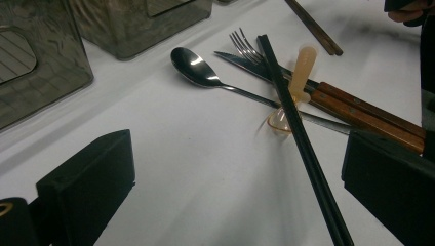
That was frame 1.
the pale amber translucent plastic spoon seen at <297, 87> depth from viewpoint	20.1 cm.
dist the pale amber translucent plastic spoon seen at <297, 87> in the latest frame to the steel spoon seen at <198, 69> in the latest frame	9.1 cm.
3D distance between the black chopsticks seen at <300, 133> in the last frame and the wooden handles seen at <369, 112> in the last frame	9.3 cm.
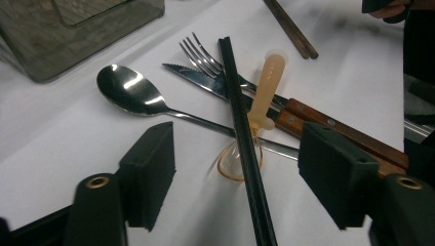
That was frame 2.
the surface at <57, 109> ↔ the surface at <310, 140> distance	16.7 cm.
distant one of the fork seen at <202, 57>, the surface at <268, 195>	The fork seen at <202, 57>.
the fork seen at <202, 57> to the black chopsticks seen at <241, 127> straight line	8.9 cm.
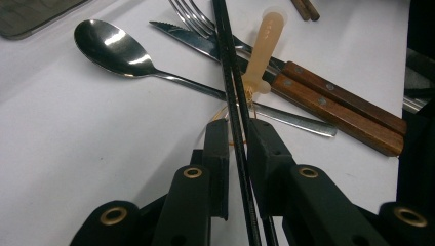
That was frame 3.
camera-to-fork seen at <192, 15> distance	18.5 cm.
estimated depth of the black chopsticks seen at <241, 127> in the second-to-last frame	15.1 cm.
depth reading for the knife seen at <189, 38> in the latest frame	17.4 cm.
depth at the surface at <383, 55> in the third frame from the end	29.4 cm.
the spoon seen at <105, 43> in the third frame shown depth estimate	14.1 cm.
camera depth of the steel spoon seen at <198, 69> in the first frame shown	20.2 cm.
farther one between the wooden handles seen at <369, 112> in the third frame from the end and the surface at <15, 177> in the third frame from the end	The wooden handles seen at <369, 112> in the third frame from the end.
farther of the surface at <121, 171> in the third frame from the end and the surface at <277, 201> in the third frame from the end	The surface at <277, 201> in the third frame from the end.
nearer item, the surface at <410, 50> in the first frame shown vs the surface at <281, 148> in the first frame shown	The surface at <281, 148> in the first frame shown.
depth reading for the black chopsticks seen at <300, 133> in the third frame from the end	15.6 cm.
